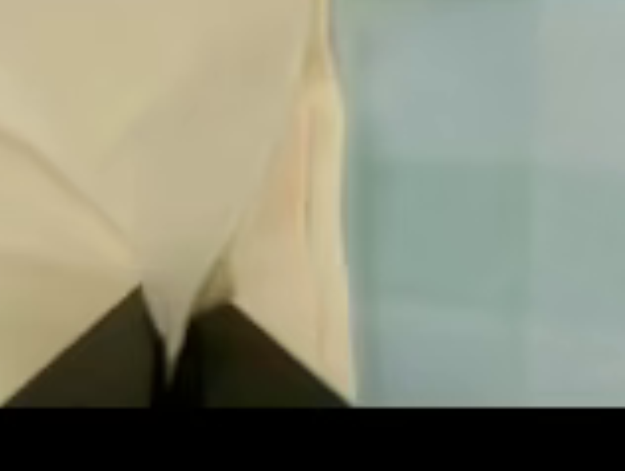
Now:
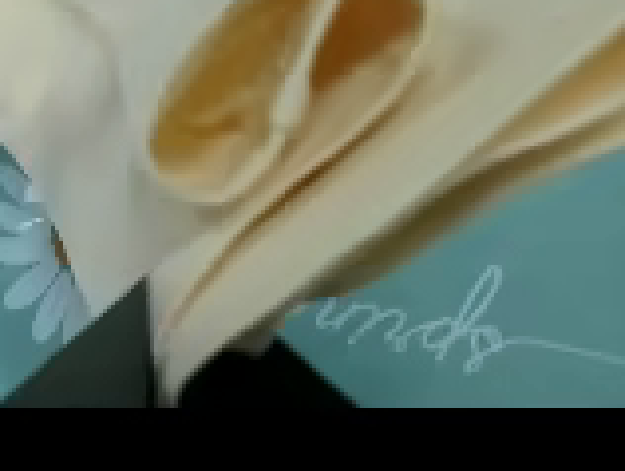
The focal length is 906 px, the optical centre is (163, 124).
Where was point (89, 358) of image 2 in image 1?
on the gripper
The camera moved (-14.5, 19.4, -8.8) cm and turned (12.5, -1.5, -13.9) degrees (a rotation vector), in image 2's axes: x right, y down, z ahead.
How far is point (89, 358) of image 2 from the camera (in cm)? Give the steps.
In image 1: it moves with the camera, so can't triangulate
Depth by eye ~ 14.8 cm
